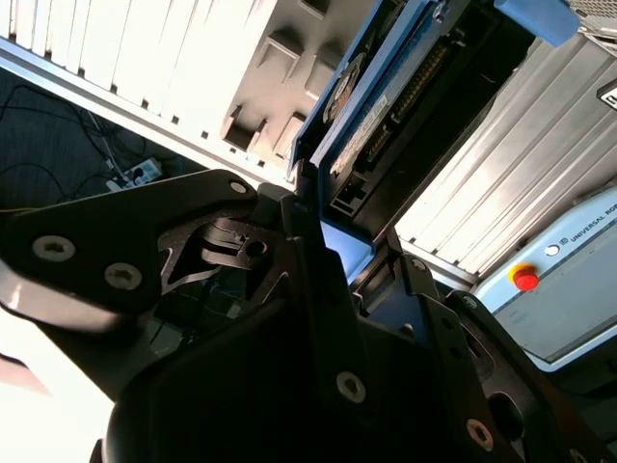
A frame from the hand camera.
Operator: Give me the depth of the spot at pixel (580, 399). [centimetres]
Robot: 178.9cm
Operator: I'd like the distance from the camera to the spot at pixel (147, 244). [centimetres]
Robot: 7.7cm
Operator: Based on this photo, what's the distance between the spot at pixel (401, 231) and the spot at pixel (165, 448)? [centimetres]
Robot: 51.1cm
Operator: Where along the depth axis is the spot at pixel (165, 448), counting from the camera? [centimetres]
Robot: 5.2cm
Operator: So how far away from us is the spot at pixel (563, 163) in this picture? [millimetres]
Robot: 470mm
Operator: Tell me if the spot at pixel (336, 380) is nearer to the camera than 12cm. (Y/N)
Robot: Y
